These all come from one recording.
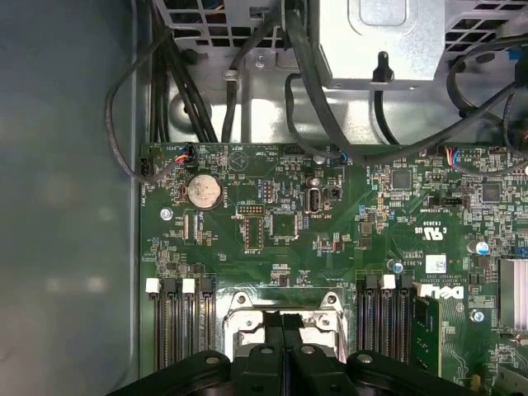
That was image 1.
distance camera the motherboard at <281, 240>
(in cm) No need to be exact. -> 20 cm
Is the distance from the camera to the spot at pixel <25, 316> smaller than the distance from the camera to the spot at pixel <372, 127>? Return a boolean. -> True
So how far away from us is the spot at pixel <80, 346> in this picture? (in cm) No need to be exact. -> 14 cm
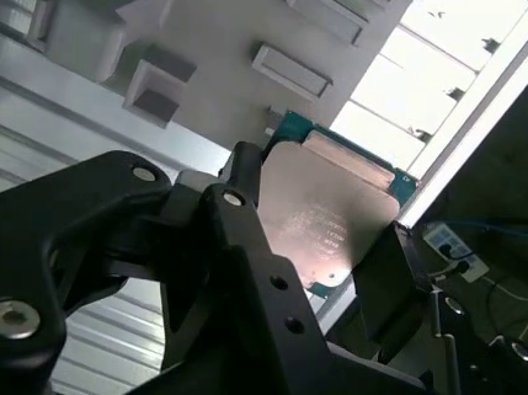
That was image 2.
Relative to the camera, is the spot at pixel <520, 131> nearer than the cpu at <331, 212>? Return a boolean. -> False
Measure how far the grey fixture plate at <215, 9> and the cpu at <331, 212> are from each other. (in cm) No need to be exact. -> 25 cm
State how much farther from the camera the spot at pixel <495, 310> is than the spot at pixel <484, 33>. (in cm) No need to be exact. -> 116 cm
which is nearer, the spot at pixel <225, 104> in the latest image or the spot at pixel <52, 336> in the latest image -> The spot at pixel <52, 336> in the latest image
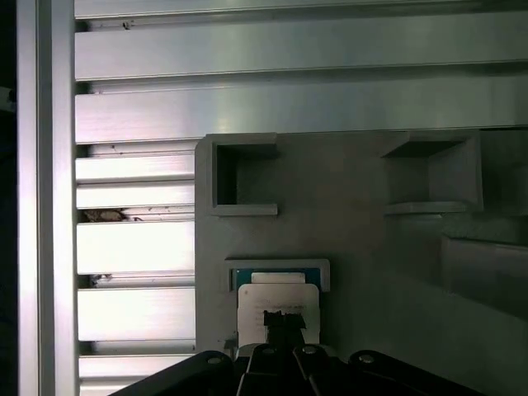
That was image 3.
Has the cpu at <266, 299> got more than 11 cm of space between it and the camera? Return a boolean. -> True
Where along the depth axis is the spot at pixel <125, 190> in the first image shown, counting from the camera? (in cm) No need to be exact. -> 19 cm
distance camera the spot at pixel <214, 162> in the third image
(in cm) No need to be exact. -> 15 cm
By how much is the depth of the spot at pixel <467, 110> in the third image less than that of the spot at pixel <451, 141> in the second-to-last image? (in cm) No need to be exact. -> 19 cm
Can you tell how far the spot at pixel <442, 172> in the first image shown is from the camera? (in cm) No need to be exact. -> 21 cm
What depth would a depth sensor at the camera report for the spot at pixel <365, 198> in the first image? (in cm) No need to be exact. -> 21 cm
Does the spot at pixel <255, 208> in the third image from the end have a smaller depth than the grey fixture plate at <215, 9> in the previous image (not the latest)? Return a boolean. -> True
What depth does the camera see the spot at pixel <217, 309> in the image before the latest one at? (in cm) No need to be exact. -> 9 cm
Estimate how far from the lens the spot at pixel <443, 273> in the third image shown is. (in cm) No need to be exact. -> 18 cm
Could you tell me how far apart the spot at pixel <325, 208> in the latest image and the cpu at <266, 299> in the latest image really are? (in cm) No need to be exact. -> 6 cm
